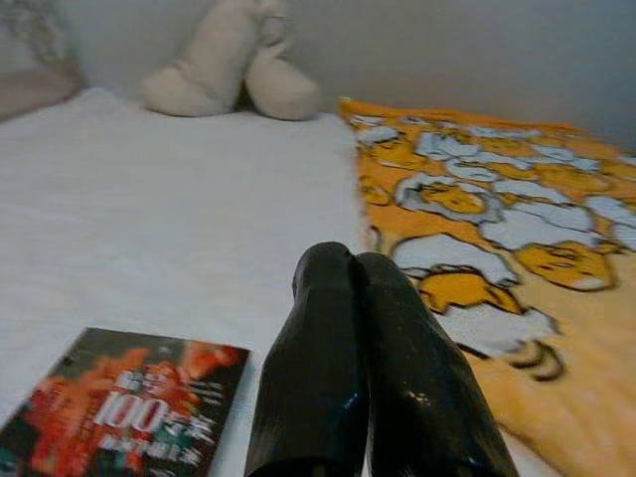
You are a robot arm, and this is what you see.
- Need depth of the surface at x=97, y=282 from the camera.
(A) 146 millimetres
(B) 248 millimetres
(C) 85 millimetres
(D) 423 millimetres
- (D)
- Depth estimate for the book at x=128, y=412, please.
(A) 276 millimetres
(B) 139 millimetres
- (A)
- Checking: how far is the surface at x=152, y=331 from my camera right now?
(A) 210 millimetres
(B) 121 millimetres
(C) 366 millimetres
- (C)
- Which sits closer to the camera, the surface at x=119, y=450 or the surface at x=92, y=357, in this frame?
(A) the surface at x=92, y=357
(B) the surface at x=119, y=450
- (B)
- camera to the surface at x=571, y=259 distance pls
(A) 517 millimetres
(B) 1083 millimetres
- (A)
